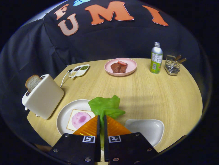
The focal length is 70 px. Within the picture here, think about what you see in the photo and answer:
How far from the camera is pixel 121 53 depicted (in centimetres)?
63.8

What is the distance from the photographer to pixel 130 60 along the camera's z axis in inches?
19.11

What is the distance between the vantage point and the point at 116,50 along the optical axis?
632mm

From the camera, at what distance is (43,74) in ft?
2.384

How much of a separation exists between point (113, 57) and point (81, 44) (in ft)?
1.321

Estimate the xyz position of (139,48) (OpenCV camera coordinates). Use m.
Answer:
(0.261, -0.328, 0.542)

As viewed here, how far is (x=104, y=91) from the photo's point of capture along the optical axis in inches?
13.57

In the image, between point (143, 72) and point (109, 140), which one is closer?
point (109, 140)

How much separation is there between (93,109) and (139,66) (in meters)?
0.418

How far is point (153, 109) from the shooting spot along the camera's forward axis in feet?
0.740

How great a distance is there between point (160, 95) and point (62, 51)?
4.015 ft

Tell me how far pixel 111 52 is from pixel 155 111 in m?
0.649

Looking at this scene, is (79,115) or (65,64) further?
(65,64)

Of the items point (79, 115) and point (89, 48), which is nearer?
point (79, 115)

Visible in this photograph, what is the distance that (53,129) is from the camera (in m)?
0.200

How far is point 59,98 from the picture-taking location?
0.321 m

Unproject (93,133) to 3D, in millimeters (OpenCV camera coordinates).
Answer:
(-20, 74, 74)
